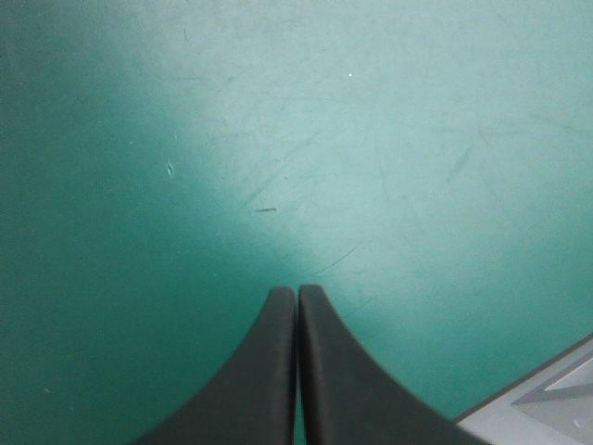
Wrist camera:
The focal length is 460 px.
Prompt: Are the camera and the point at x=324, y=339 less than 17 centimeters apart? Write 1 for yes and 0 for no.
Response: 1

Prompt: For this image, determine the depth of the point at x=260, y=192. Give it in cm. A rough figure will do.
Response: 22

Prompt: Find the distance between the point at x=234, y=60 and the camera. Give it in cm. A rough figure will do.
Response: 23

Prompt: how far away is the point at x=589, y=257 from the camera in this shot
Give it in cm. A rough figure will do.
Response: 22

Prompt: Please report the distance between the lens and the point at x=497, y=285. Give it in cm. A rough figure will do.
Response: 22

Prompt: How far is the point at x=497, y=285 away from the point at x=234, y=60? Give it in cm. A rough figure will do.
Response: 17

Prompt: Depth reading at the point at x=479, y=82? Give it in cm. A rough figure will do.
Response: 23

